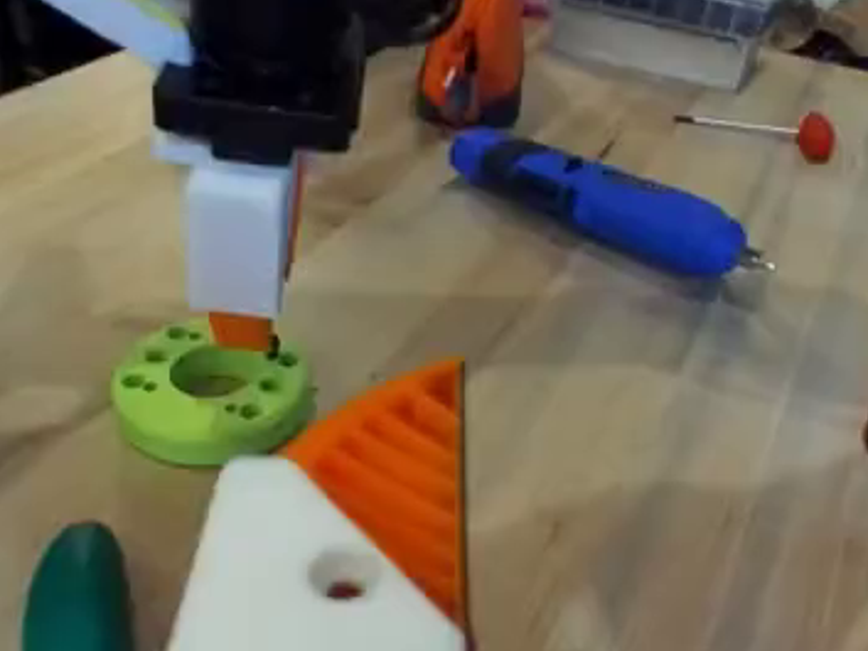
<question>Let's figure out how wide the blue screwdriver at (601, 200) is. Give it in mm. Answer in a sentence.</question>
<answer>To grasp the blue screwdriver at (601, 200), the gripper must open about 45 millimeters.</answer>
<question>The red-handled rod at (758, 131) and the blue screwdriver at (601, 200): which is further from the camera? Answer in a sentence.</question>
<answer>Of the red-handled rod at (758, 131) and the blue screwdriver at (601, 200), the one with the larger depth is the red-handled rod.</answer>
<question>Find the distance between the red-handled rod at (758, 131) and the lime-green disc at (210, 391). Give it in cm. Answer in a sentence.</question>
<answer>Measured in 3D, the distance from the red-handled rod at (758, 131) to the lime-green disc at (210, 391) is 51.9 centimeters.</answer>
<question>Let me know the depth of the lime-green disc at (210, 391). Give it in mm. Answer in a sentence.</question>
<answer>The range from the camera to the lime-green disc at (210, 391) is 425 millimeters.</answer>
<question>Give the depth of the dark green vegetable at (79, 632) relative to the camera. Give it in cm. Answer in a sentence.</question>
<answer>Relative to the camera, the dark green vegetable at (79, 632) sits at a depth of 28.8 centimeters.</answer>
